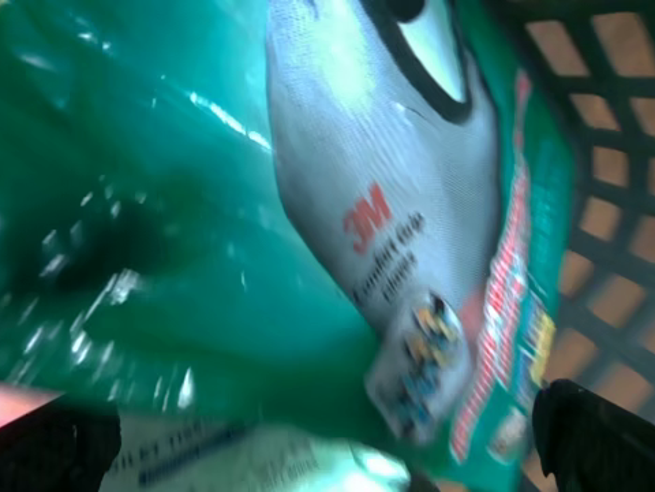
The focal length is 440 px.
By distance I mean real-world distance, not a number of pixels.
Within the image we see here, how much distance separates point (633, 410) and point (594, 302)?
4.5cm

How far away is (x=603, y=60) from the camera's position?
140mm

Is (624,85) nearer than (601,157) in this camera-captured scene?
Yes

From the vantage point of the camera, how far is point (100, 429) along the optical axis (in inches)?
3.55

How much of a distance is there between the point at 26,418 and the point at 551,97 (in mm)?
187

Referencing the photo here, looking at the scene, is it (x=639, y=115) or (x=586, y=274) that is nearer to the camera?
(x=639, y=115)

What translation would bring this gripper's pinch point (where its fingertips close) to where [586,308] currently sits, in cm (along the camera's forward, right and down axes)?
(9.7, 11.3, -0.7)

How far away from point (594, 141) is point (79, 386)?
0.192 metres

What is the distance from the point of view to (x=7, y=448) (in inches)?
2.61

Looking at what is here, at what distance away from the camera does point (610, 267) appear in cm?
18.9

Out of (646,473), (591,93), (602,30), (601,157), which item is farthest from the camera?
(601,157)

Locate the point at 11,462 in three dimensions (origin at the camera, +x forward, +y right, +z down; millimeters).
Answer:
(67, -48, 33)

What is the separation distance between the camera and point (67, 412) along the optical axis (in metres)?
0.080

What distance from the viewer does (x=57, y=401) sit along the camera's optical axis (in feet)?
0.261

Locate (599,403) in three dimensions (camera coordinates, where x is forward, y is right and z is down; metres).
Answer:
(0.079, 0.050, 0.029)

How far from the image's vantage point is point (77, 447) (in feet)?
0.270

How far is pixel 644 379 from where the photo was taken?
16.9 cm

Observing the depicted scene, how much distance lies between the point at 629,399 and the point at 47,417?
7.62 inches

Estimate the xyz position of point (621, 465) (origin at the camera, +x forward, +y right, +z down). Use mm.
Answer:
(71, 48, 36)

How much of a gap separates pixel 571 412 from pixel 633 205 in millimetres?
138

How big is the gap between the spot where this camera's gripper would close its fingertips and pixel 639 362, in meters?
0.145

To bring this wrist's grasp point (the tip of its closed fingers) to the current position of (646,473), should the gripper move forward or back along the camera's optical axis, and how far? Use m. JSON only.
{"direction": "back", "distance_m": 0.030}

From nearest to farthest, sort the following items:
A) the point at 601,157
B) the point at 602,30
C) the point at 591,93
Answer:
the point at 602,30 → the point at 591,93 → the point at 601,157

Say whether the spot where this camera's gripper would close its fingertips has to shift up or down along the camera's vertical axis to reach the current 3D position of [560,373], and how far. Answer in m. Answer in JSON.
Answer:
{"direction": "down", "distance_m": 0.022}

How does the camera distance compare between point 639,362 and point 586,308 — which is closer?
point 639,362

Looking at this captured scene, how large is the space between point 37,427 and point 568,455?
0.098m

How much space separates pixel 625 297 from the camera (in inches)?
7.16
